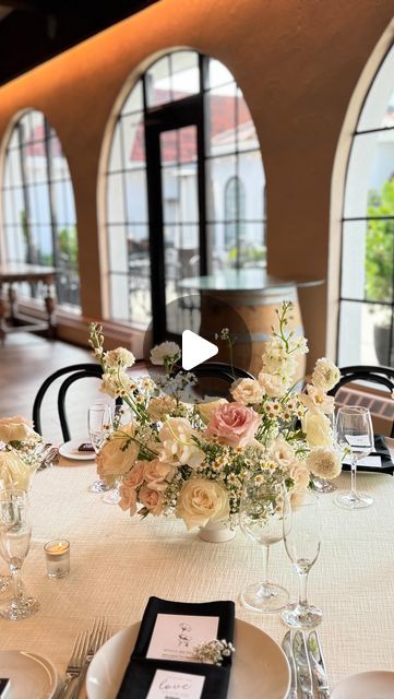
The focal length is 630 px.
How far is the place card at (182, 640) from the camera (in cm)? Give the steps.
Endpoints: (150, 637), (217, 637)
True size ≈ 11.2 cm
Size in the image = 217 − 150 = 67 px
Depth = focal length × true size / size in the image = 630 × 11.2 / 67 = 105.3 cm
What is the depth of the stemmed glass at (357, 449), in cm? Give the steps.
Endpoints: (354, 406), (354, 509)
True size ≈ 25.6 cm
Size in the image = 509 − 406 = 103 px
Depth = focal length × true size / size in the image = 630 × 25.6 / 103 = 156.6 cm
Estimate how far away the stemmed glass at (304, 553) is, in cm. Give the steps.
Endpoints: (304, 501), (303, 631)
True size ≈ 21.6 cm
Size in the image = √((304 − 303)² + (631 − 501)²) = 130 px
Depth = focal length × true size / size in the image = 630 × 21.6 / 130 = 104.7 cm
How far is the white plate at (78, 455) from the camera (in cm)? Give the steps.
Endpoints: (58, 452), (95, 452)
True size ≈ 11.3 cm
Size in the image = 95 − 58 = 37 px
Depth = focal length × true size / size in the image = 630 × 11.3 / 37 = 192.4 cm
